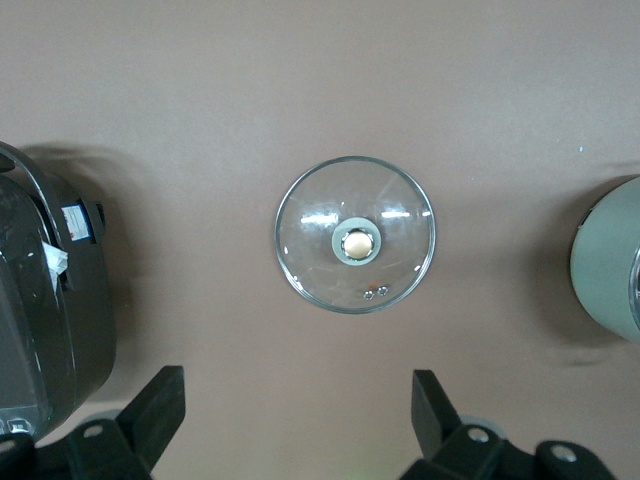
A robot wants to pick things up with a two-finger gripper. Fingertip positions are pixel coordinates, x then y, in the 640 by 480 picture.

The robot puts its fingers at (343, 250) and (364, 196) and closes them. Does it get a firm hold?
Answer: No

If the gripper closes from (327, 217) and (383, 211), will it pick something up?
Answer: No

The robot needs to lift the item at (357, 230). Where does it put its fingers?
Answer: [[327, 252], [384, 228]]

